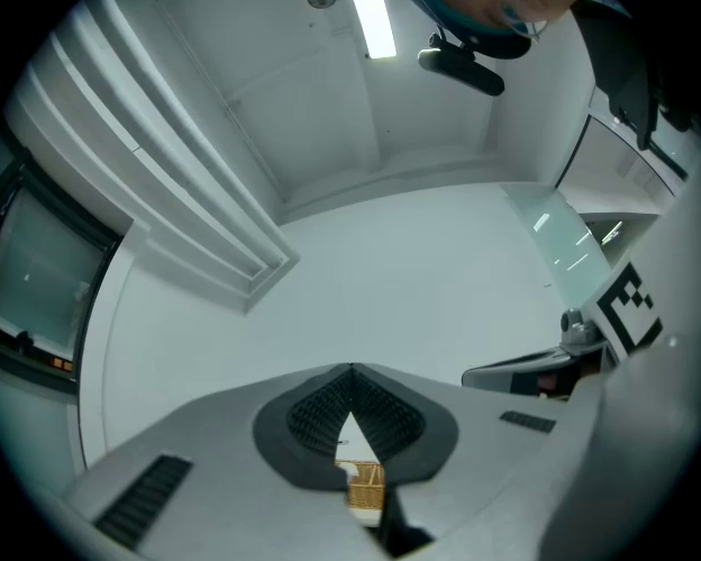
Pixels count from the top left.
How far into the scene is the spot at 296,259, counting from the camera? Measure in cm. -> about 126.6 cm
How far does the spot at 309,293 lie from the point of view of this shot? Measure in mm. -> about 1140 mm
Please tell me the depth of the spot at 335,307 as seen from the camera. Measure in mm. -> about 1052 mm
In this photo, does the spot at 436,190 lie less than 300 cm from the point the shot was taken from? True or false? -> true
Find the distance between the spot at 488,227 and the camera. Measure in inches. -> about 39.8 in
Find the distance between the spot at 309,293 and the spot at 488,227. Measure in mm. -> about 1379 mm
